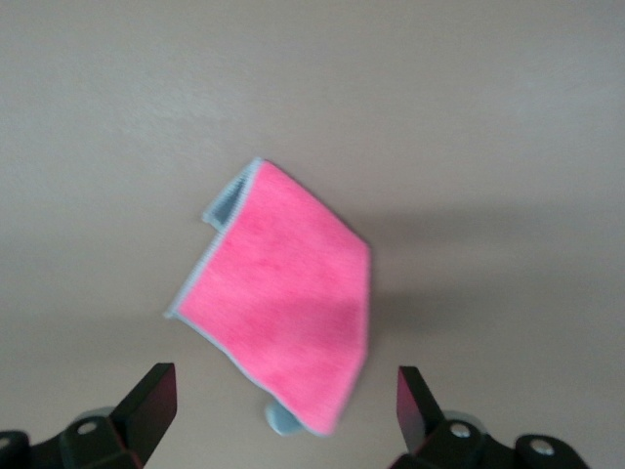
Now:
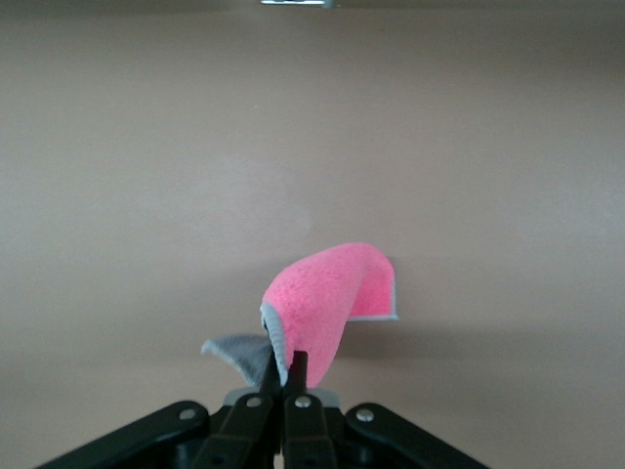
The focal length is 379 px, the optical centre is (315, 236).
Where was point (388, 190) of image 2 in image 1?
[214, 72]
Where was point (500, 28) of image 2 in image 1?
out of view
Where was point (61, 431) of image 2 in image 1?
out of view
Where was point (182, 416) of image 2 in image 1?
on the gripper
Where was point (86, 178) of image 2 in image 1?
out of view
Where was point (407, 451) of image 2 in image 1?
on the gripper
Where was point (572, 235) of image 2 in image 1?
[475, 122]
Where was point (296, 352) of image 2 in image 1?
on the gripper
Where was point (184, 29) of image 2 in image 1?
out of view
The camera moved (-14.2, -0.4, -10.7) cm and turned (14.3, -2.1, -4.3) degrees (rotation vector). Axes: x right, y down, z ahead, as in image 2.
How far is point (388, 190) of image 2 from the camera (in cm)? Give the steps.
Match in image 1: (214, 72)
Lens distortion: small
Corrected for the turn = (214, 72) rotated by (-14.3, 2.1, 4.3) degrees = (244, 170)
Parallax in x = 244 - 388 = -144 px
Pixels from centre = 244 - 315 = -71 px
Depth = (focal length · move right - pixels from centre · move ahead) / parallax = (379 · (-14.2) - (-71) · (-10.7)) / (-144) = (-5381.8 - 759.7) / (-144) = -6141.5 / (-144) = 42.6 cm
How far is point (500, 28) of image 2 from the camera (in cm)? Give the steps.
Match in image 1: out of view, so can't triangulate
Depth ≈ 42.8 cm
